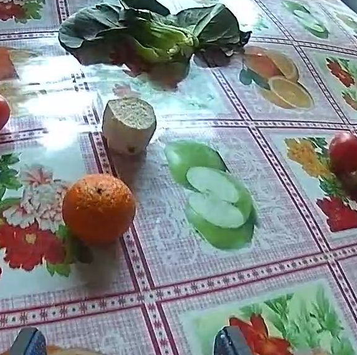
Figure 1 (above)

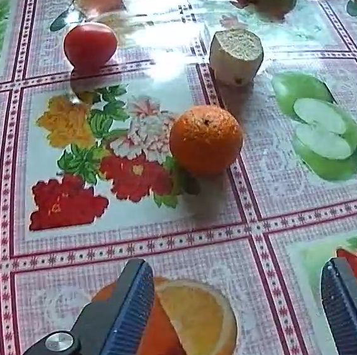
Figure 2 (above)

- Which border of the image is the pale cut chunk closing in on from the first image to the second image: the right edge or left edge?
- right edge
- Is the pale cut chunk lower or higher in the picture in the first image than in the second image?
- lower
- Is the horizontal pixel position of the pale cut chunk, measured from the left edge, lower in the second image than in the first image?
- no
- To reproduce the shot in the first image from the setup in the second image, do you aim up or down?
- up
